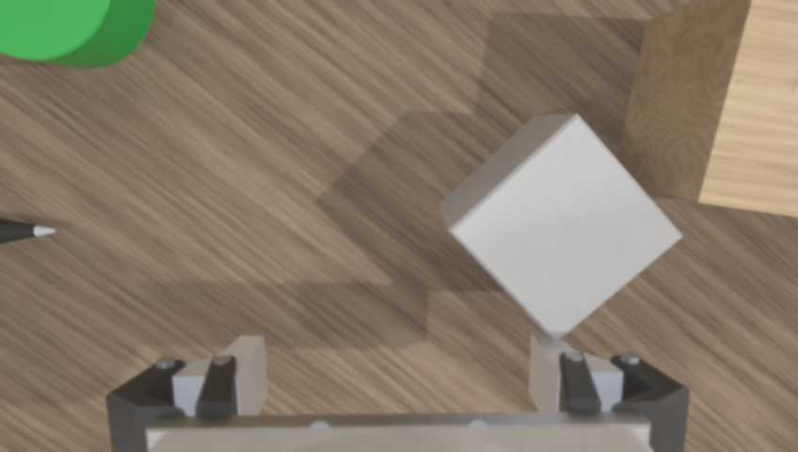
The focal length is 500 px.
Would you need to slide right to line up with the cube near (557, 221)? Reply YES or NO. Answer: YES.
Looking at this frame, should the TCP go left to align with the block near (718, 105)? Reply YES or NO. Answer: NO.
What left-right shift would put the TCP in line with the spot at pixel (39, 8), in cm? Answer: Left: 10.9 cm.
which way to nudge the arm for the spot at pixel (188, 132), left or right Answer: Left.
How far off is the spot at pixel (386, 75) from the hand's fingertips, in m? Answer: 0.101 m.
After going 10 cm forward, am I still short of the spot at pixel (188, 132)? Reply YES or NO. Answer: NO.
